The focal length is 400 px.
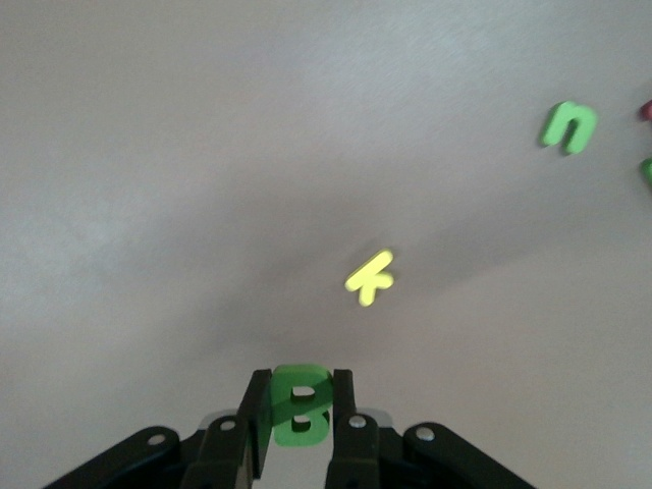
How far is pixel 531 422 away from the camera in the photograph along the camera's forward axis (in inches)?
10.84

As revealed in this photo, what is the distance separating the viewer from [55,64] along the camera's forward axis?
0.741 ft

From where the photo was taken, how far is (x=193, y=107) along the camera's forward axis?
229 millimetres

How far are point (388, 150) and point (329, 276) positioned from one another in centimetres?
8.6

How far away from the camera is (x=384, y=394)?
0.901 feet

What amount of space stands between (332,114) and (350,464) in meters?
0.185

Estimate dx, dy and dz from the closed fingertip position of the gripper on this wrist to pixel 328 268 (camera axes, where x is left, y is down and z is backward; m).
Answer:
(-0.011, -0.046, -0.088)

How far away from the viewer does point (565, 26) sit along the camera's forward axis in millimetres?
209

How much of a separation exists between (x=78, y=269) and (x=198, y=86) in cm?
14.5

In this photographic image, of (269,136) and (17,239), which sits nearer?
(269,136)

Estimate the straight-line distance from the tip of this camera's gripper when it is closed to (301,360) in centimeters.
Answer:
10.8

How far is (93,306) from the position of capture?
26.7 centimetres

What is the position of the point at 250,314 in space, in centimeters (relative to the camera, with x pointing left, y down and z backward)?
(5.2, 4.5, -26.3)

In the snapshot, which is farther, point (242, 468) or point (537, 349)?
point (537, 349)

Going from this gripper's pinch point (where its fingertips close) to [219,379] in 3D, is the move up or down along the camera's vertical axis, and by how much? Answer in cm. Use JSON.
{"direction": "down", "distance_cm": 3.5}

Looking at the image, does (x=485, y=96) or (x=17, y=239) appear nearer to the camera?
(x=485, y=96)

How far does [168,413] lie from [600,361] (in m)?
0.304

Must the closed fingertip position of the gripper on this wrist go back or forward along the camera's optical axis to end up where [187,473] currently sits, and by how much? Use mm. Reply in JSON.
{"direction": "back", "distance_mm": 75}

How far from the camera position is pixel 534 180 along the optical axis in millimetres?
231

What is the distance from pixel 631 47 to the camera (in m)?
0.210

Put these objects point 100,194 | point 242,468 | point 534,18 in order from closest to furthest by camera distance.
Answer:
point 242,468 → point 534,18 → point 100,194

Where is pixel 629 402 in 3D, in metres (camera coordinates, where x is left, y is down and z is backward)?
(-0.206, 0.107, -0.268)

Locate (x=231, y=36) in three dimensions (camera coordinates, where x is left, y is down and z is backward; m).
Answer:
(0.054, -0.117, -0.218)

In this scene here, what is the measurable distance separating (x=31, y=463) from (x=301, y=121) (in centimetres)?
33.5

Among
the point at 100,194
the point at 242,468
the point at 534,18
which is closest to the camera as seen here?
the point at 242,468

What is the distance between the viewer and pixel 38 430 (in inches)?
11.76

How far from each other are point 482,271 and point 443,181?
63 mm
